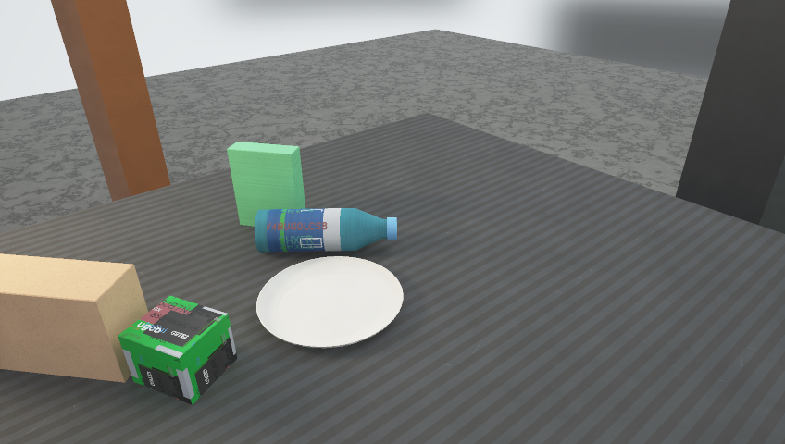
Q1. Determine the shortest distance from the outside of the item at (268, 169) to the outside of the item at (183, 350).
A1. 237 mm

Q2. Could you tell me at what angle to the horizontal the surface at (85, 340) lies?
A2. 90°

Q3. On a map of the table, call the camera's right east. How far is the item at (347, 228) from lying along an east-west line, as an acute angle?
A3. 1°

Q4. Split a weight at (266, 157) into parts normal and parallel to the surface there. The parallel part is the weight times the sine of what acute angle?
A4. 89°

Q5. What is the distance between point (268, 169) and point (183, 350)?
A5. 312 mm

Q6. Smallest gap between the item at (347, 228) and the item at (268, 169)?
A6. 15 mm

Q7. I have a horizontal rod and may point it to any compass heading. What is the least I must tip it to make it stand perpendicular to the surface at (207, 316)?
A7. 90°

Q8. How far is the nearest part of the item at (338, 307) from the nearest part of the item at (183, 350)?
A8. 39 mm

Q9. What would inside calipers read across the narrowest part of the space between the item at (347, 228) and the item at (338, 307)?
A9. 15 mm

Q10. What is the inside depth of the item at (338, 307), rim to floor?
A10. 10 mm

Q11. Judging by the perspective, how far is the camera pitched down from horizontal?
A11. 29°

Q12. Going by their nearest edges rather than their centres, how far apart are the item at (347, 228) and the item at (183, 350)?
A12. 157 mm

